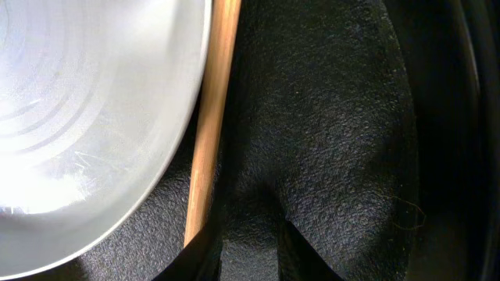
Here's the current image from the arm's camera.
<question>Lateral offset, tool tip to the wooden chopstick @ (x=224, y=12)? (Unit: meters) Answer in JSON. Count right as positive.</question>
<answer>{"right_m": -0.007}</answer>
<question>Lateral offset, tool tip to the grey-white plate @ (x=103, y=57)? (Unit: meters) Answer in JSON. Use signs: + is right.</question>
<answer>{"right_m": -0.053}</answer>
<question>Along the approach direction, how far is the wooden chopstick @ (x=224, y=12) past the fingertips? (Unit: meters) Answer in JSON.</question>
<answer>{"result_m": 0.016}</answer>
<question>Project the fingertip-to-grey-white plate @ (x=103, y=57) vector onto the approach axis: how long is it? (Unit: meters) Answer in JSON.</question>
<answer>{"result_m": 0.025}</answer>
